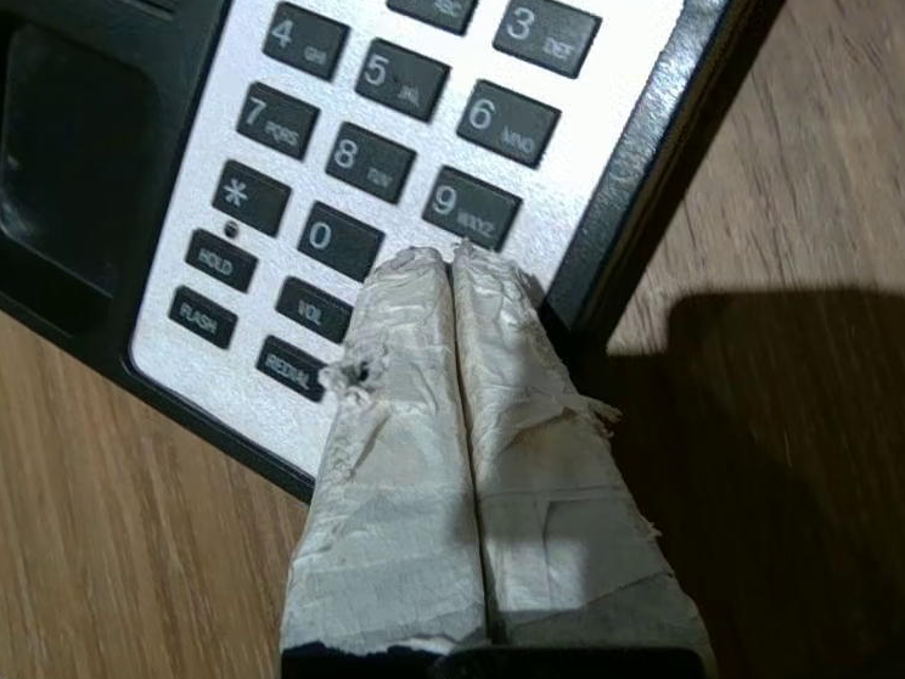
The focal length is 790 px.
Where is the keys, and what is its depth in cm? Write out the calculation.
Position in the image: (376, 80)
Opposite edges: (362, 63), (439, 95)
Size in the image = √((439 - 362)² + (95 - 63)²) = 83 px
Actual size ≈ 1.5 cm
Depth = focal length × actual size / size in the image = 790 × 1.5 / 83 = 14.3 cm
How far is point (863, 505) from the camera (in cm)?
14.4
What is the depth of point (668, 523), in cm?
15.5
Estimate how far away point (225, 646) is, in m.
0.184
